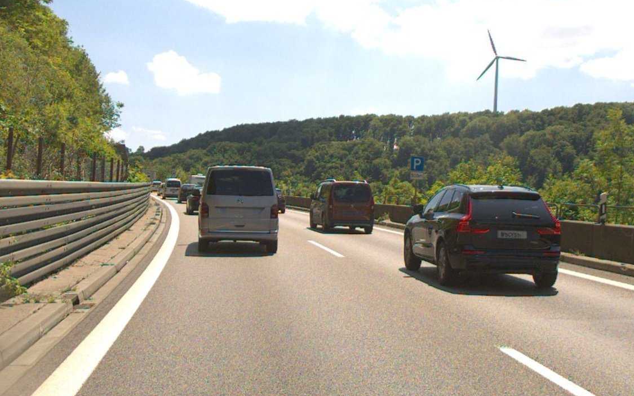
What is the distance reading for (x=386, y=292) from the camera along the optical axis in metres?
13.6

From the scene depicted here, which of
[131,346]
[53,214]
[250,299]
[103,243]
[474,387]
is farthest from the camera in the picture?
[103,243]

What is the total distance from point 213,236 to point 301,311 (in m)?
8.94

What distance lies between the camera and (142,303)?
11.8 m

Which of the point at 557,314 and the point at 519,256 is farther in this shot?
the point at 519,256

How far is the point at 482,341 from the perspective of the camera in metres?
9.45

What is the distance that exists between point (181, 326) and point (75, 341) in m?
1.37

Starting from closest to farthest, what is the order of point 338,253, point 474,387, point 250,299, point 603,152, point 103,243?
1. point 474,387
2. point 250,299
3. point 103,243
4. point 338,253
5. point 603,152

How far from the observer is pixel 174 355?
8316 mm

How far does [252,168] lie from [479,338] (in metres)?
11.3

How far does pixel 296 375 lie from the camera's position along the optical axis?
7.50m

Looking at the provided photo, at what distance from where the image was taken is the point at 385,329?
10.0m

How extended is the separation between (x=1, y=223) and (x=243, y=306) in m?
3.16

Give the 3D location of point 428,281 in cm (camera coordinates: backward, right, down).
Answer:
(-1573, 191, 136)

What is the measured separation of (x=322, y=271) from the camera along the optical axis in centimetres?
1692

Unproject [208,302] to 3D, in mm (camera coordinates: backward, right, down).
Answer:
(-11934, -1428, 1315)

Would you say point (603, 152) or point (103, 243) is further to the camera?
point (603, 152)

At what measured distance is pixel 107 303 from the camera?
1175 centimetres

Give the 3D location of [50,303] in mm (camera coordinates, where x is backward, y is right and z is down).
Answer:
(-10672, -3151, 1188)

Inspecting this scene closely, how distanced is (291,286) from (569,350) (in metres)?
5.84

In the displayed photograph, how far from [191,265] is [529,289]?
648cm

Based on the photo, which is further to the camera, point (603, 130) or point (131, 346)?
point (603, 130)

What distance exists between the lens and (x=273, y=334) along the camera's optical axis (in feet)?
31.5
